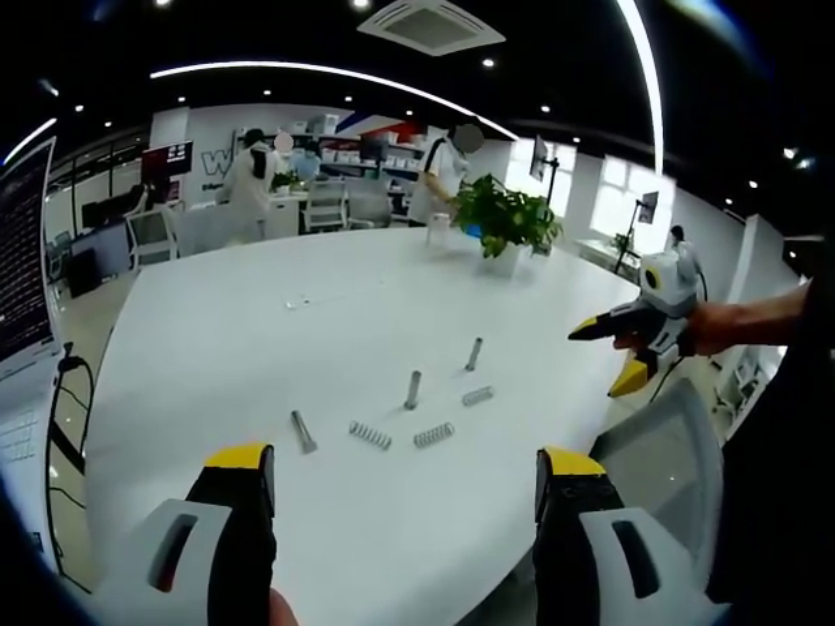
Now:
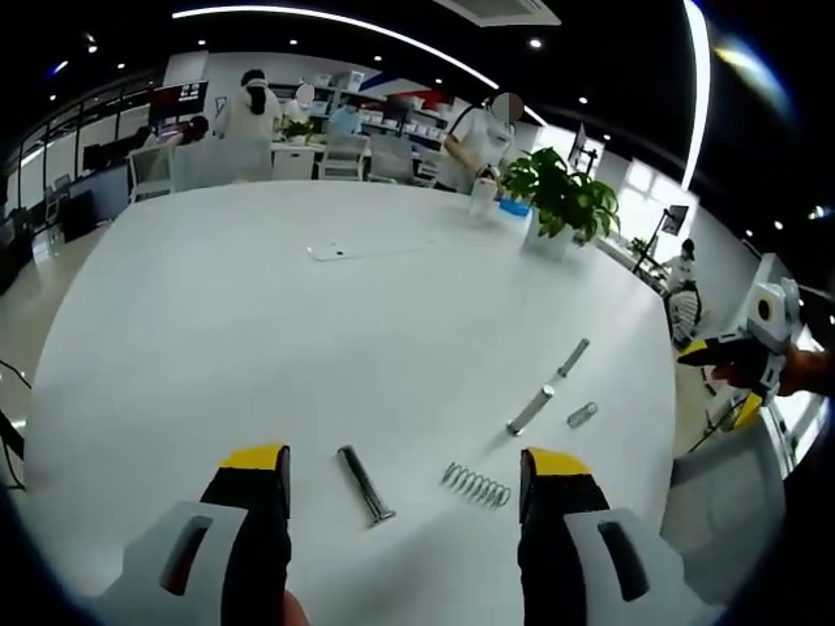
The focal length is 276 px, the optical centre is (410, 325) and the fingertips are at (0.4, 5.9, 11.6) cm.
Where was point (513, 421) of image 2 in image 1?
[407, 400]
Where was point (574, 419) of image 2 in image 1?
[468, 399]
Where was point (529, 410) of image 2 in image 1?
[413, 388]
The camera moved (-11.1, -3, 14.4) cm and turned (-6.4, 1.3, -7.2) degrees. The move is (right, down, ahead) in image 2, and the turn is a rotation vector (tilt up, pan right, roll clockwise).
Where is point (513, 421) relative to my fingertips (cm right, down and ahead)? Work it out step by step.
Match in image 1: (407, 400)
Lens distortion: too large to triangulate
Depth by eye ≈ 22.5 cm
Right of the camera ≈ 9.2 cm
Down from the camera ≈ 8.7 cm
From the fingertips = (right, down, depth) − fingertips = (9.2, 8.7, 22.5) − (0.4, 5.9, 11.6) = (8.8, 2.8, 10.9) cm
Would closing now pinch that exact spot? no
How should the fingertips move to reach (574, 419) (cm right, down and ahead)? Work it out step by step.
Match in image 1: (468, 399)
Lens distortion: too large to triangulate
Depth by eye ≈ 24.7 cm
Right of the camera ≈ 17.6 cm
Down from the camera ≈ 10.1 cm
From the fingertips = (right, down, depth) − fingertips = (17.6, 10.1, 24.7) − (0.4, 5.9, 11.6) = (17.2, 4.2, 13.1) cm
Would closing now pinch that exact spot? no
